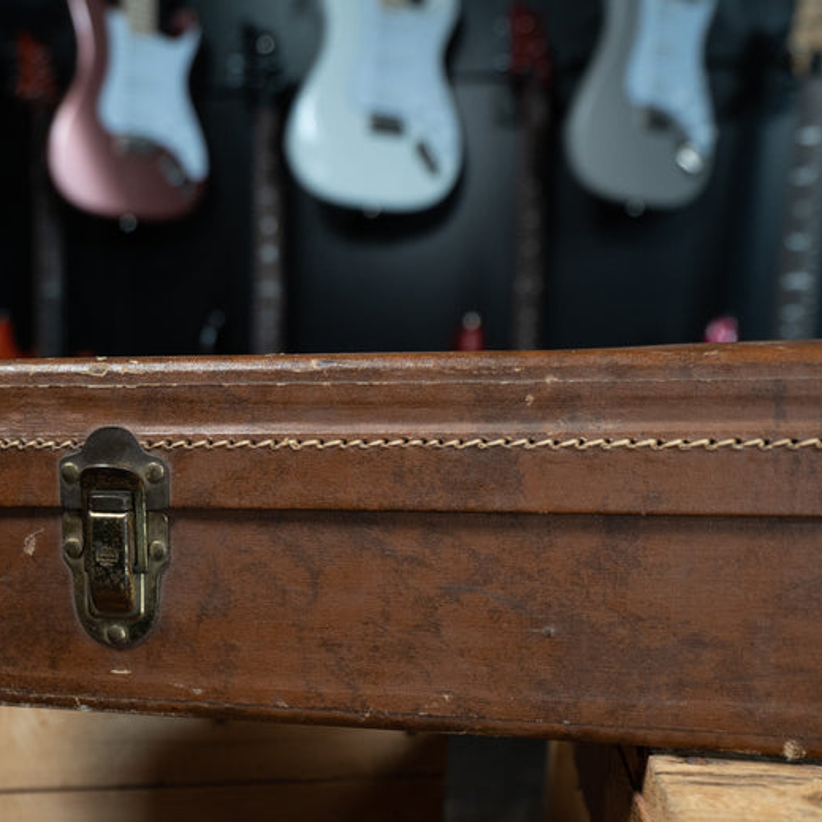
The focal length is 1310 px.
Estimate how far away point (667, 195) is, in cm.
210.4
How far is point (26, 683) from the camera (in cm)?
108.3
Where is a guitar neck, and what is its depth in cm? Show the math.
Position in the image: (529, 222)
Edges: (526, 349), (536, 86)
Size in pixels = √((536 - 526)² + (349 - 86)²) = 263 px
Physical size ≈ 44.4 cm
Distance from the camera = focal length × physical size / size in pixels = 1310 × 44.4 / 263 = 221.2 cm
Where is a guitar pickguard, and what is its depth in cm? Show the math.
Position in the image: (152, 94)
Edges: (117, 8), (192, 182)
Size in pixels = √((192 - 117)² + (182 - 8)²) = 189 px
Physical size ≈ 31.2 cm
Distance from the camera = focal length × physical size / size in pixels = 1310 × 31.2 / 189 = 216.3 cm
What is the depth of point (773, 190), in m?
2.211
